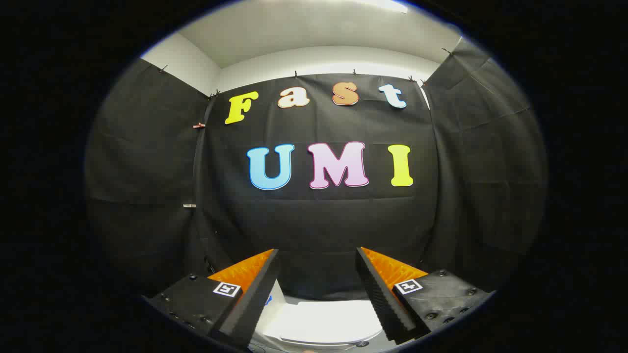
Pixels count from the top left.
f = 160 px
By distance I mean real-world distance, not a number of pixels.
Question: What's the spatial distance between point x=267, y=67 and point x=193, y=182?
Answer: 140.4 centimetres or so.

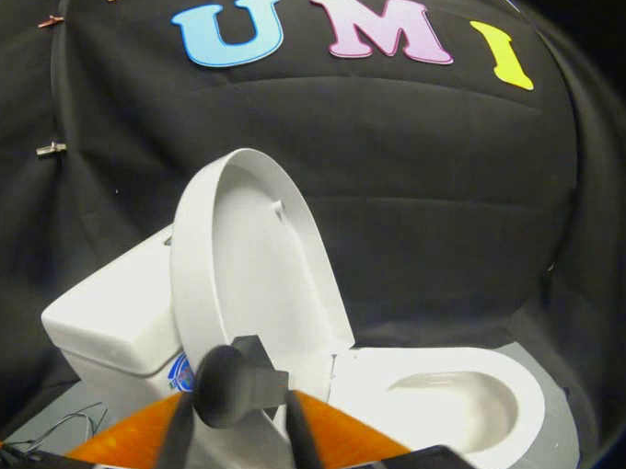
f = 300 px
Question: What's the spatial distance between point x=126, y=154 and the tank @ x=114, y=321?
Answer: 83.5 centimetres or so.

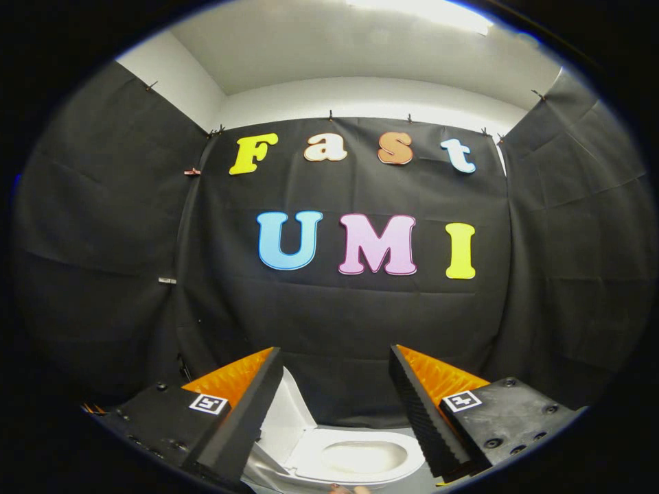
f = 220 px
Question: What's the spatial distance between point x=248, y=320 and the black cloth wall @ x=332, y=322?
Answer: 40.2 centimetres or so.

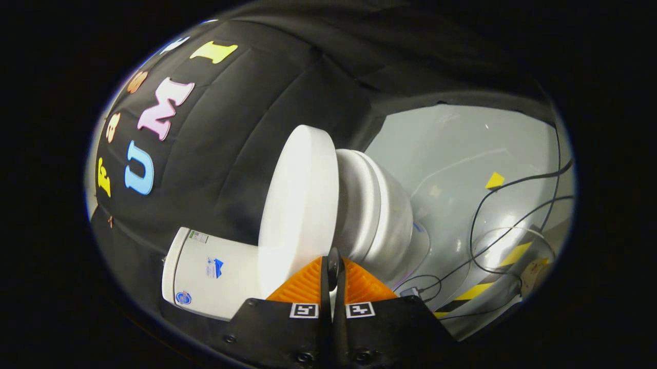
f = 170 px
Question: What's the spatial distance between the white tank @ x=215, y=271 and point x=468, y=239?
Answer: 76.5 centimetres or so.

